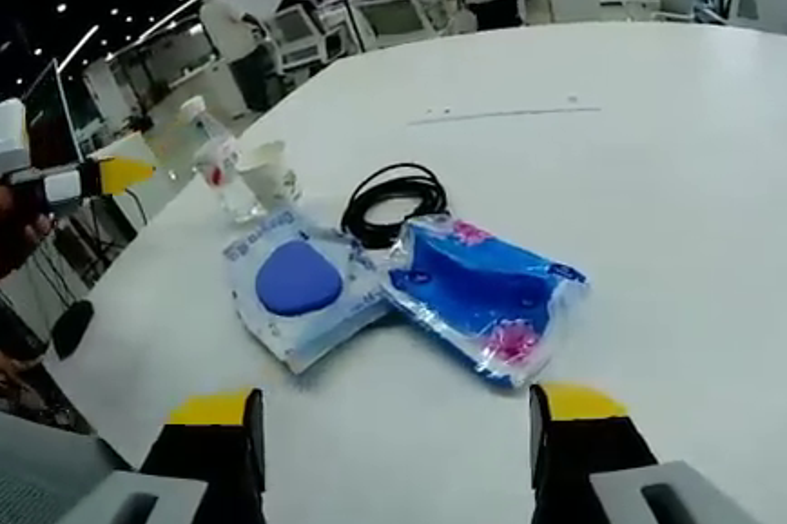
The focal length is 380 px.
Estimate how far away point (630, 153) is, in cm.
36.3
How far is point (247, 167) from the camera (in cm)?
44.0
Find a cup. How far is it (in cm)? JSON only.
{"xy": [262, 167], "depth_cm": 41.3}
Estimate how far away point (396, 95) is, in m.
0.710
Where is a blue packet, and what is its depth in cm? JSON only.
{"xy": [490, 298], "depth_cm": 25.3}
